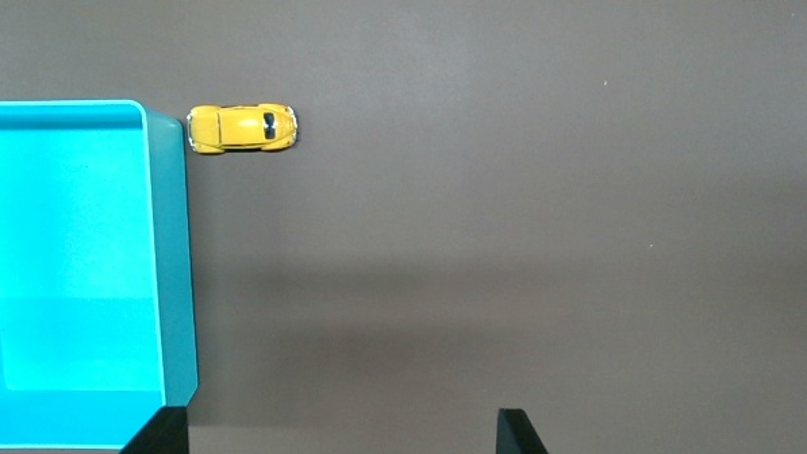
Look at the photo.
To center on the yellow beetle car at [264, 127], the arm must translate left.
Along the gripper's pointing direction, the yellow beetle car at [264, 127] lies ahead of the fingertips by 14.3 in.
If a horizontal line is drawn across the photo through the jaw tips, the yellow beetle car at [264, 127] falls above it.
